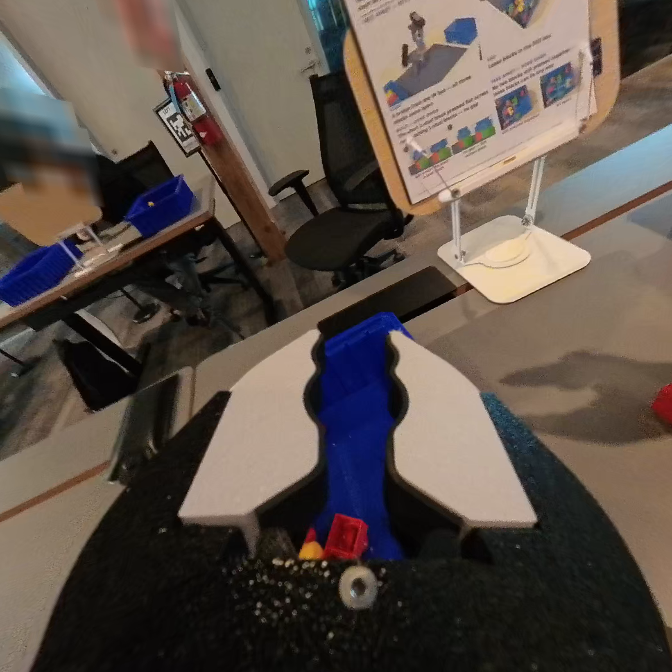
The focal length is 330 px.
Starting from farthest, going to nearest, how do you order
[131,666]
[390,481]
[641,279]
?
[641,279], [390,481], [131,666]

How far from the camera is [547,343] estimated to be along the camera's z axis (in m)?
0.425

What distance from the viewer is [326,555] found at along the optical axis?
1.025ft

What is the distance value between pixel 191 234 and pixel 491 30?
150.3cm

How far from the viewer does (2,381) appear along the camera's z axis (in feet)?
10.469

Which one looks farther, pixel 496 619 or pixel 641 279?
pixel 641 279

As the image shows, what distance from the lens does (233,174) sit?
2300mm

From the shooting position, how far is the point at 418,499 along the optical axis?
65 millimetres

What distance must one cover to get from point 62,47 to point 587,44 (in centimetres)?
383.0

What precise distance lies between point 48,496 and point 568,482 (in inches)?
31.64

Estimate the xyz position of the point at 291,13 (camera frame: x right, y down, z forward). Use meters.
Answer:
(-0.349, -2.689, 2.995)

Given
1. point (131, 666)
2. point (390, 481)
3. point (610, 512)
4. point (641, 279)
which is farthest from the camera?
point (641, 279)

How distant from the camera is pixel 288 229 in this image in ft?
10.297

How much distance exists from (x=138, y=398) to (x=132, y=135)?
137.33 inches

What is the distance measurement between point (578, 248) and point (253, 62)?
3.592 metres

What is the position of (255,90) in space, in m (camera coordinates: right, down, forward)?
(-0.707, -2.227, 3.234)

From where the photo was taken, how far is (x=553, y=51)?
42.6 cm

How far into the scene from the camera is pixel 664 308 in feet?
1.295

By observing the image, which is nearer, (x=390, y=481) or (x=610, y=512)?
(x=390, y=481)

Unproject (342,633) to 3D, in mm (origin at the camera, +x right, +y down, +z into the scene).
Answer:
(1, 41, 42)

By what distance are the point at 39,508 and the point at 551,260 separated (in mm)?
954

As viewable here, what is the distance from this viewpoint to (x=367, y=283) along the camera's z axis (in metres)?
0.689
